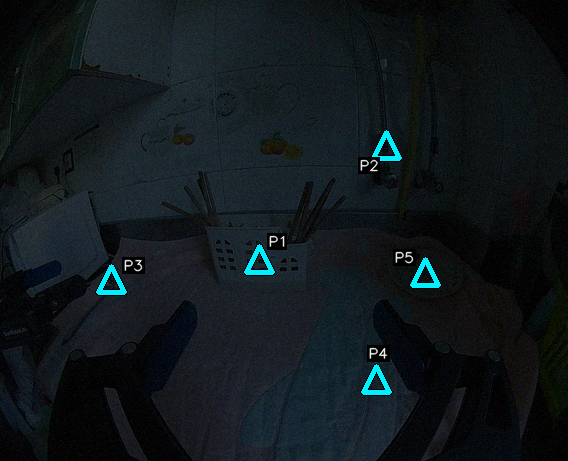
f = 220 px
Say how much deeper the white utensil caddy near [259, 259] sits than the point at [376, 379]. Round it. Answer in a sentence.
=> From the camera, the white utensil caddy near [259, 259] is more distant than the point at [376, 379] by 16 cm.
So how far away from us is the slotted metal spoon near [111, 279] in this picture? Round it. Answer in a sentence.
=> The camera sees the slotted metal spoon near [111, 279] at a depth of 42 cm.
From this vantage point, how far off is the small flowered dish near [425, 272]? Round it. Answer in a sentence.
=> The depth at the small flowered dish near [425, 272] is 43 cm.
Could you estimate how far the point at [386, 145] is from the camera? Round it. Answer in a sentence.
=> The z-distance from the camera to the point at [386, 145] is 41 cm.
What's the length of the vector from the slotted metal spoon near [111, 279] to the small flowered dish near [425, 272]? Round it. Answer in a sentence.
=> The segment joining the slotted metal spoon near [111, 279] and the small flowered dish near [425, 272] has a length of 77 cm.
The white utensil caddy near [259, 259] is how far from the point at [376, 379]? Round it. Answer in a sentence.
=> The direct distance between the point at [376, 379] and the white utensil caddy near [259, 259] works out to 29 cm.
